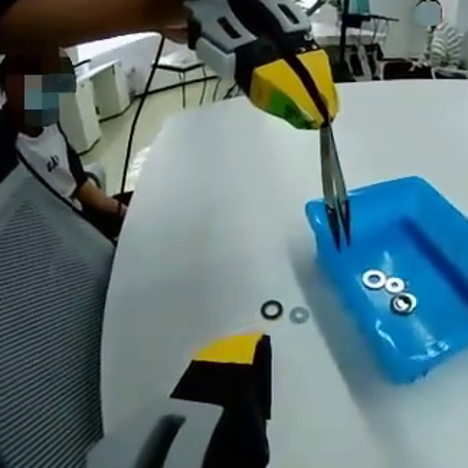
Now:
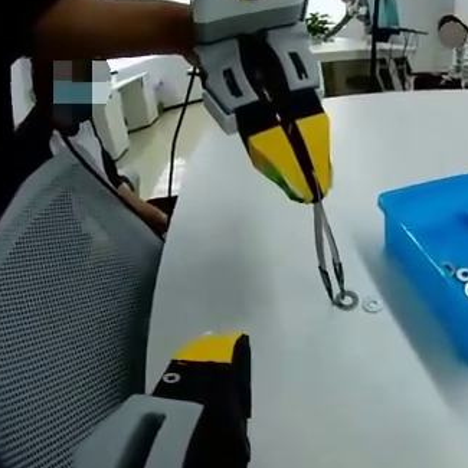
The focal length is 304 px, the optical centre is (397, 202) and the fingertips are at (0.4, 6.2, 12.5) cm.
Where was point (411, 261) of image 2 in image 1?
[337, 271]
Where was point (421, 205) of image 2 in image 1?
[357, 210]
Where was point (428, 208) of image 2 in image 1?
[364, 213]
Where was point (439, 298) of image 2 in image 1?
[362, 312]
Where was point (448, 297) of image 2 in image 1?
[365, 314]
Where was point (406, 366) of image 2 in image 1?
[329, 380]
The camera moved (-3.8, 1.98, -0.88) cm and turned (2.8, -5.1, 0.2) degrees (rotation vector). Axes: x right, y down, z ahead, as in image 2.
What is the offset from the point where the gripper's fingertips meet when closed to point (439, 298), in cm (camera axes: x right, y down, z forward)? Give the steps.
Same point in image 1: (362, 312)
Lens distortion: too large to triangulate
Depth ≈ 20.8 cm
Right of the camera ≈ 3.0 cm
Down from the camera ≈ 6.8 cm
Offset = (right, down, depth) - fingertips = (3.0, 6.8, 20.8) - (0.4, 6.2, 12.5) = (2.6, 0.6, 8.3) cm
Between the fingers? no
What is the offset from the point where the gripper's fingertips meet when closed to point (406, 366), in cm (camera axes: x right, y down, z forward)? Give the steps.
Same point in image 1: (329, 380)
Lens distortion: too large to triangulate
Depth ≈ 18.7 cm
Right of the camera ≈ 0.7 cm
Down from the camera ≈ 11.2 cm
Offset = (right, down, depth) - fingertips = (0.7, 11.2, 18.7) - (0.4, 6.2, 12.5) = (0.3, 5.0, 6.2) cm
Between the fingers? no
